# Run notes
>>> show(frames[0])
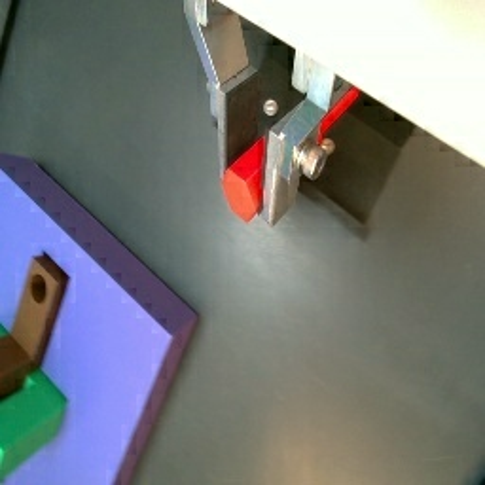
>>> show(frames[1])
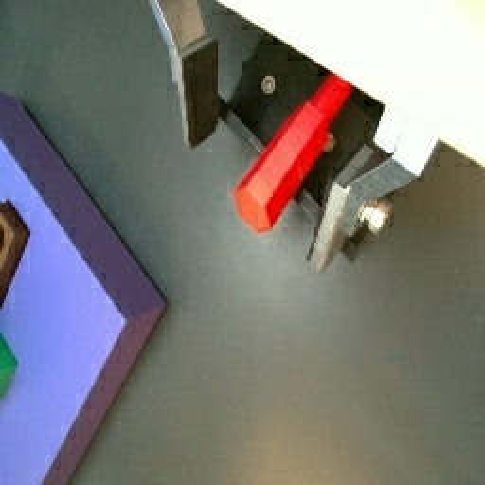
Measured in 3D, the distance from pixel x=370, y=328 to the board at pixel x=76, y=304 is 20.8cm.
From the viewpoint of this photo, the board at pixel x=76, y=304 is 21.6cm away.
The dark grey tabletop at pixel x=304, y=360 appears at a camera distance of 21.5cm.
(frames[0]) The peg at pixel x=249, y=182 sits 14.5cm from the camera.
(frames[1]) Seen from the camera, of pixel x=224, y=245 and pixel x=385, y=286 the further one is pixel x=224, y=245.
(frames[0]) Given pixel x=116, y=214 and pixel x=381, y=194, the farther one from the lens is pixel x=116, y=214.
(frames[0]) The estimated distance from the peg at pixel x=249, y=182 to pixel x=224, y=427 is 20.1cm.
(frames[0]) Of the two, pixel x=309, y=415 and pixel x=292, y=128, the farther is pixel x=309, y=415.
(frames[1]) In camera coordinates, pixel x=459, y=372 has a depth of 18.2cm.
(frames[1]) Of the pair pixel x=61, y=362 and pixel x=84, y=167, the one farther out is pixel x=84, y=167.
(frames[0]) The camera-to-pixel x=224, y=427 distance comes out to 27.7cm.
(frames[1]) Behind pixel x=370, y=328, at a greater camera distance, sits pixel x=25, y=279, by 3.5cm.
